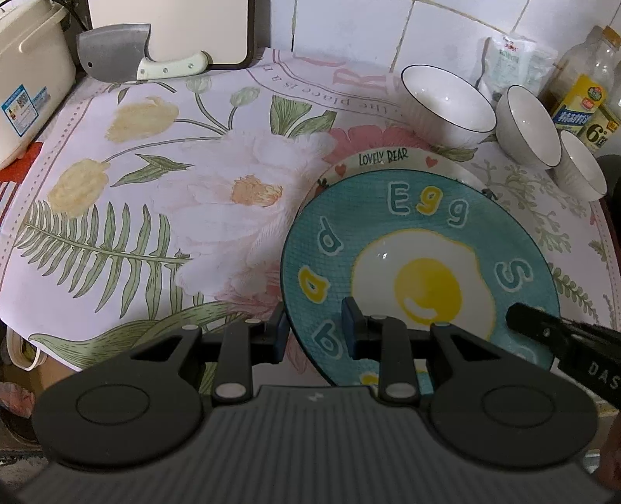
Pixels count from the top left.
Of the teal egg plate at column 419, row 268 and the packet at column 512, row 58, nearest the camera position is the teal egg plate.
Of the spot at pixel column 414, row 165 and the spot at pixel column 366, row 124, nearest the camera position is the spot at pixel column 414, row 165.
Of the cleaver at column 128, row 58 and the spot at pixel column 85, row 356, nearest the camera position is the spot at pixel column 85, row 356.
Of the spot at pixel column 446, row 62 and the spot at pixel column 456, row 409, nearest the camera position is the spot at pixel column 456, row 409.
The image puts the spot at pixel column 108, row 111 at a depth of 28.6 centimetres.
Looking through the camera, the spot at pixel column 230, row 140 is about 27.9 centimetres away.
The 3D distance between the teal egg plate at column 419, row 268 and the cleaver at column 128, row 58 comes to 45.7 centimetres.
